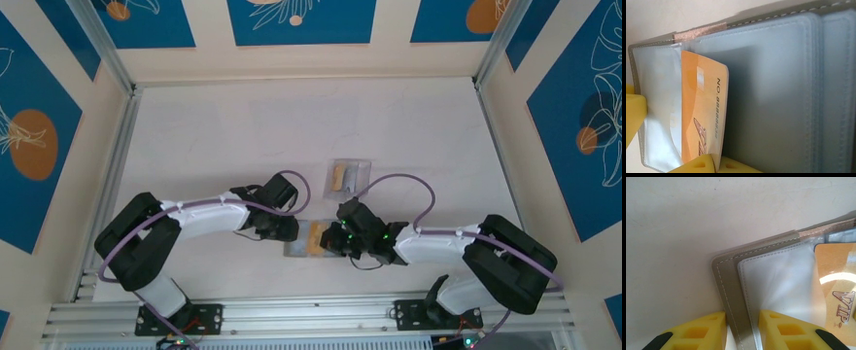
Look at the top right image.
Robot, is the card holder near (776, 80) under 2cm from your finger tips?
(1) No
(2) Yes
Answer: (1)
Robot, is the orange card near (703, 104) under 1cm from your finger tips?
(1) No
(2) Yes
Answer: (1)
